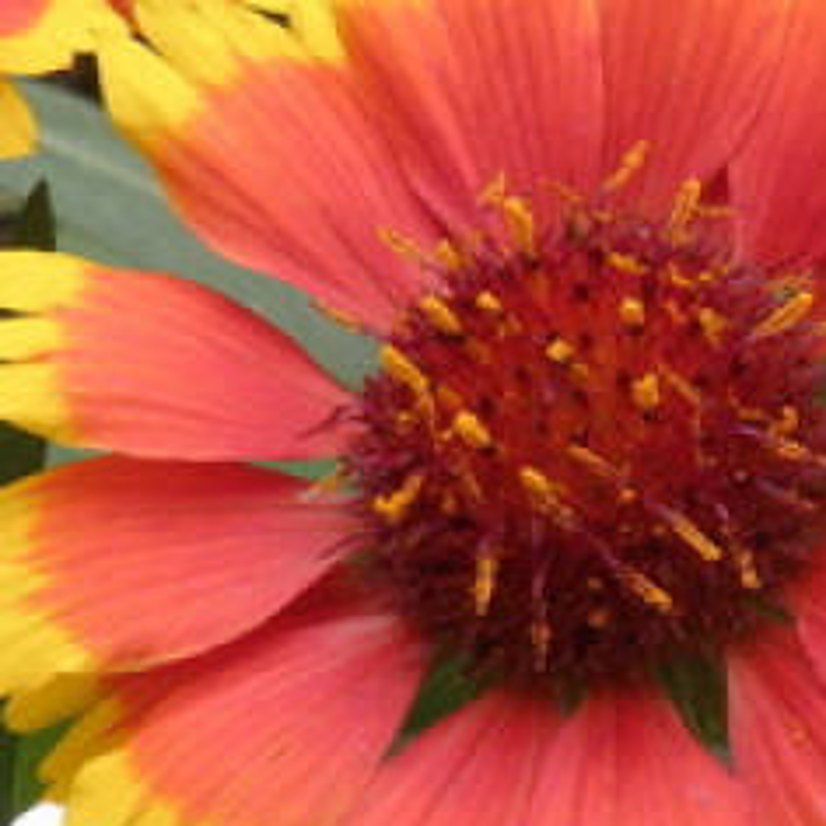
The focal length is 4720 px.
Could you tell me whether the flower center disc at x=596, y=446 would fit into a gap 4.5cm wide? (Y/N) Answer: Y
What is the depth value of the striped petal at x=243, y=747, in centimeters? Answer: The depth is 27.0cm.
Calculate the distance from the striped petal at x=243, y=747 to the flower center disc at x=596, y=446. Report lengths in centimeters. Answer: I get 2.7cm.
